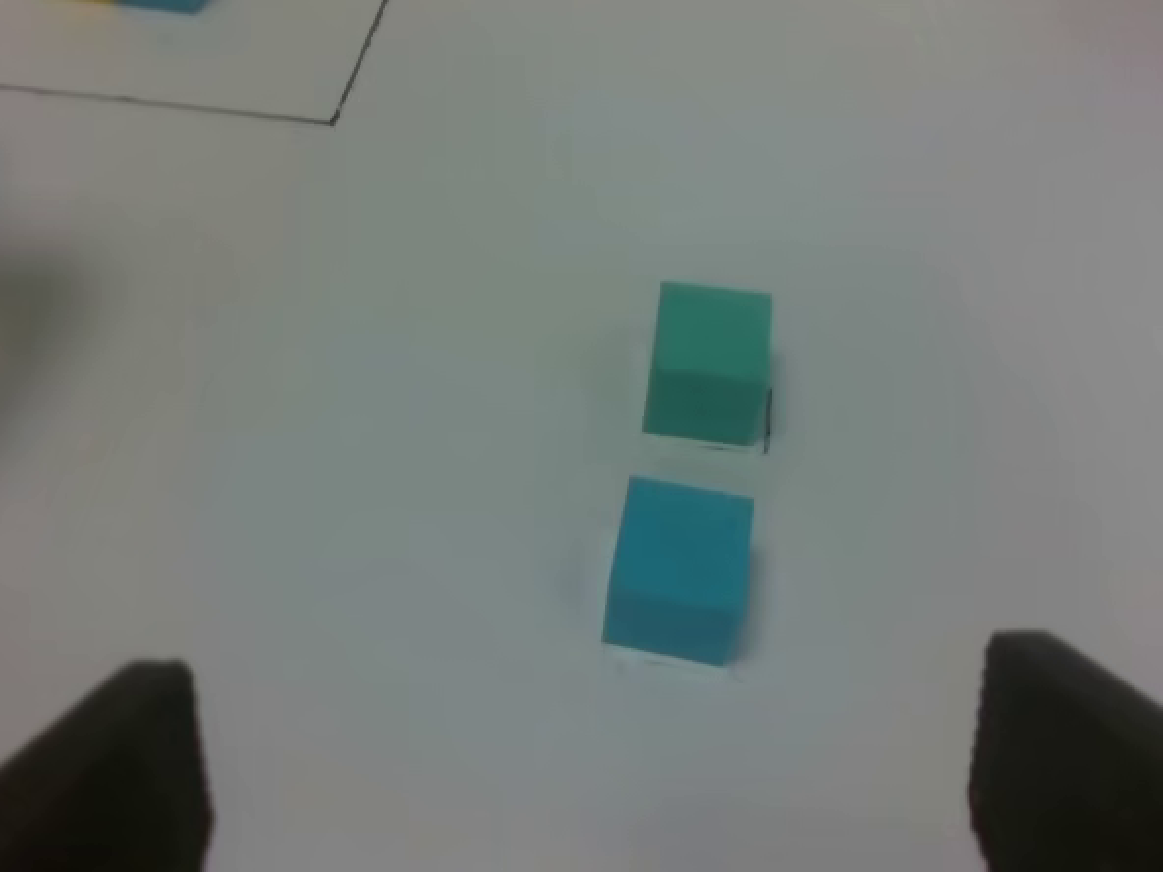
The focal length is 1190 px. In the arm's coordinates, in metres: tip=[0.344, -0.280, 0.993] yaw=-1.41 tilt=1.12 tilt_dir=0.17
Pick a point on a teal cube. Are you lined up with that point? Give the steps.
Teal cube: pixel (712, 362)
Going straight down, the gripper lands: below the picture
Gap right in the picture ≈ 0.062 m
Gap up in the picture ≈ 0.222 m
Picture right, in the arm's axes = (cos(yaw), sin(yaw)) = (cos(-1.41), sin(-1.41)) = (0.160, -0.987)
Picture up, in the arm's axes = (-sin(yaw), cos(yaw)) = (0.987, 0.160)
Move = gap right × picture right + gap up × picture up = 0.062 × (0.160, -0.987) + 0.222 × (0.987, 0.160) = (0.229, -0.026) m
Target = tip + move = (0.344, -0.280) + (0.229, -0.026) = (0.573, -0.306) m
Length of the move = √(0.229² + (-0.026)²) = 0.230 m
Lined up (within 0.02 m)? 0.230 ≥ 0.02, so no
